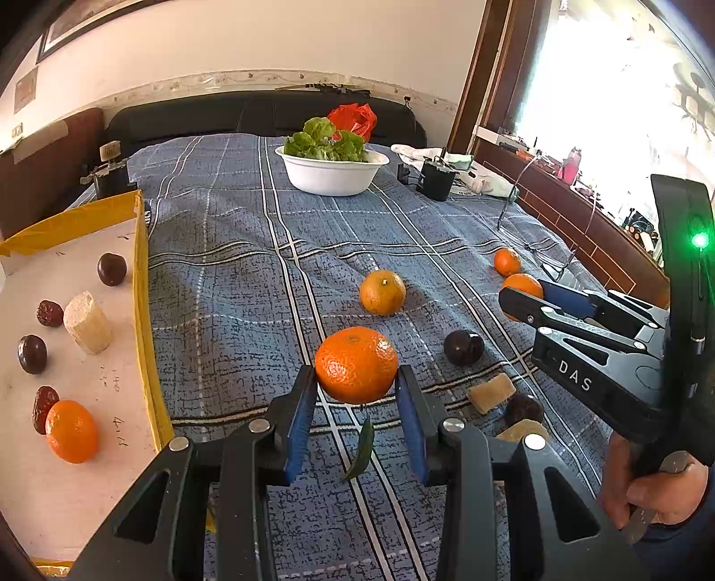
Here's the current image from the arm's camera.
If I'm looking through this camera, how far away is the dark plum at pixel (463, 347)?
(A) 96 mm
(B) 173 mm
(B) 173 mm
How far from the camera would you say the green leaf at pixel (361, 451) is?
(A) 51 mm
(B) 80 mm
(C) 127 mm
(C) 127 mm
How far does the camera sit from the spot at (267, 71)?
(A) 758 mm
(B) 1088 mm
(B) 1088 mm
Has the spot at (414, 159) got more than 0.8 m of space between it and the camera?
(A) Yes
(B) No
(B) No
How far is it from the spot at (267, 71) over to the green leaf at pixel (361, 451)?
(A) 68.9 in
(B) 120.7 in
(A) 68.9 in
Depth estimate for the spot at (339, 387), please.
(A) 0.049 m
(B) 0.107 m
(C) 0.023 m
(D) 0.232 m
(B) 0.107 m
